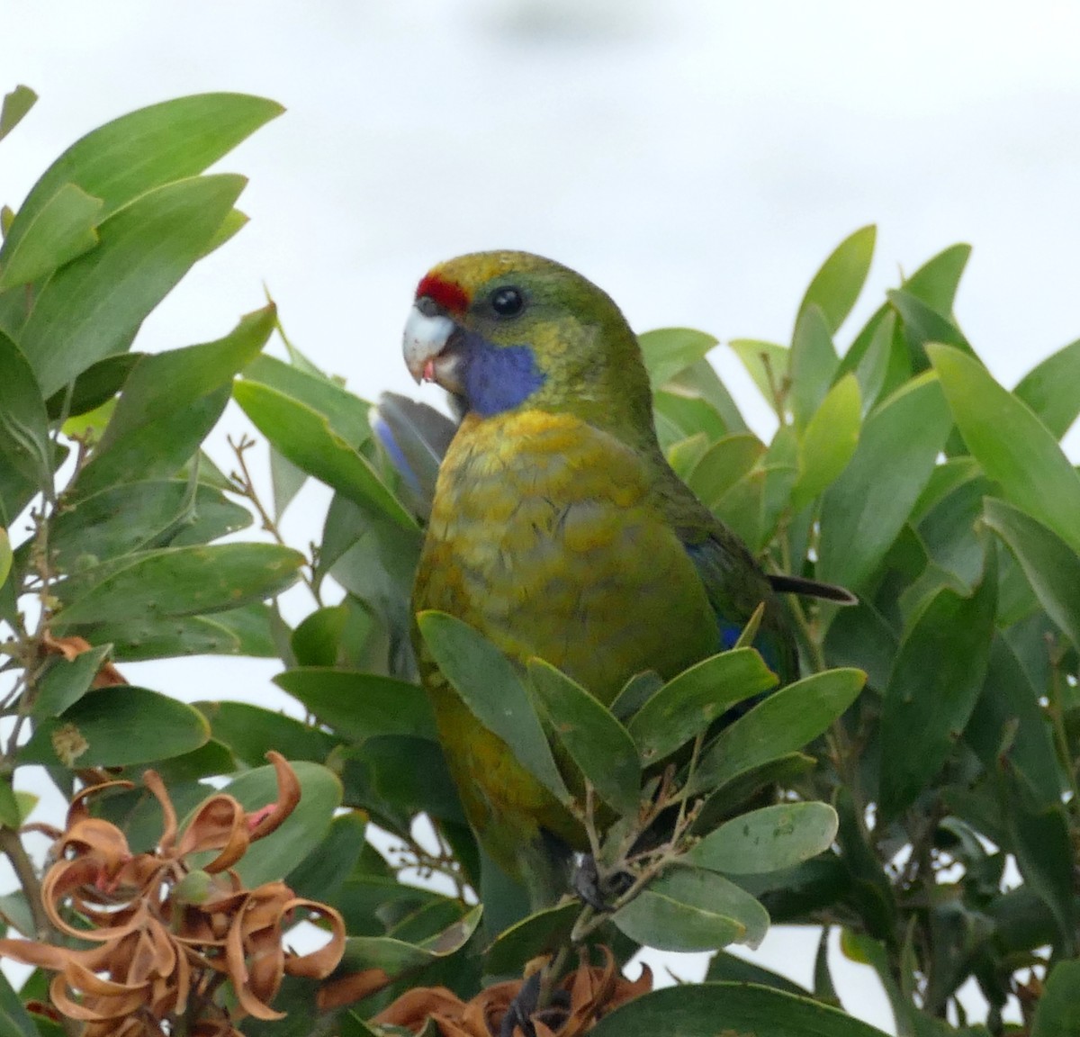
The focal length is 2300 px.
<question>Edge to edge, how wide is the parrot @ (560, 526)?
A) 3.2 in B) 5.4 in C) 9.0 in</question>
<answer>A) 3.2 in</answer>
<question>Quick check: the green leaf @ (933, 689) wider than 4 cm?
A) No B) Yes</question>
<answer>A) No</answer>
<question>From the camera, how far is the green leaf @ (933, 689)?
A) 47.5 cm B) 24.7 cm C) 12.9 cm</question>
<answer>A) 47.5 cm</answer>
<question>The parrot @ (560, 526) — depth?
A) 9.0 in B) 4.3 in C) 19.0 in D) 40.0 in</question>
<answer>C) 19.0 in</answer>
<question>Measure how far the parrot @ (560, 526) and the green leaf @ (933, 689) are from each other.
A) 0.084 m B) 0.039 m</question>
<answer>A) 0.084 m</answer>
